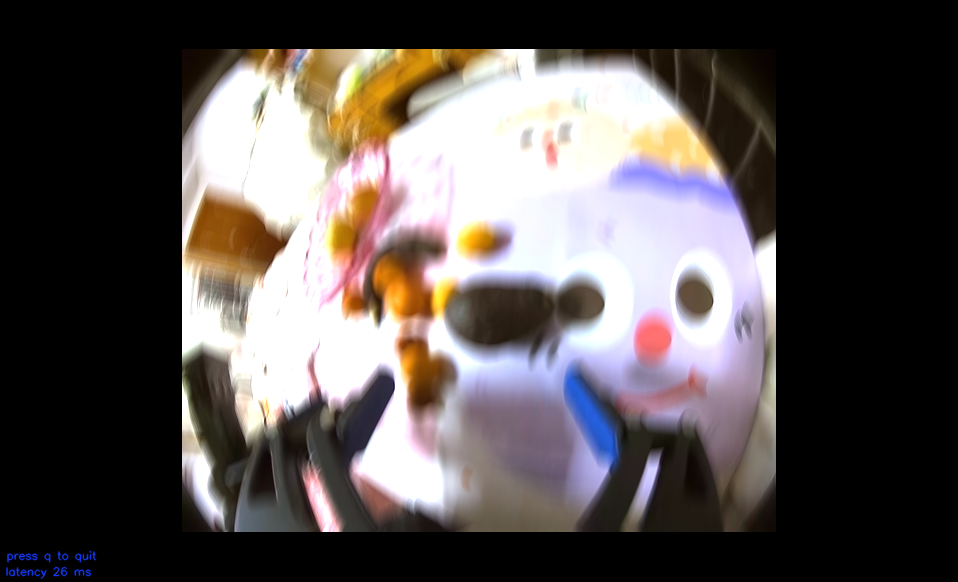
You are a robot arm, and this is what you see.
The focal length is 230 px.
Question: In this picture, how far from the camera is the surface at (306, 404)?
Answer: around 6.9 inches

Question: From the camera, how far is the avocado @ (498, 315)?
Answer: around 5.9 inches

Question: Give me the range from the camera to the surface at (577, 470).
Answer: around 5.7 inches

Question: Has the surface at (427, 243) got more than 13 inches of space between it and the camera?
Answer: nope

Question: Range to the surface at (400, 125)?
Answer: around 36.8 inches

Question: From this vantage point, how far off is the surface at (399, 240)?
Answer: around 9.6 inches

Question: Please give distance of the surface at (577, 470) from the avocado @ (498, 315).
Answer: around 6.1 inches

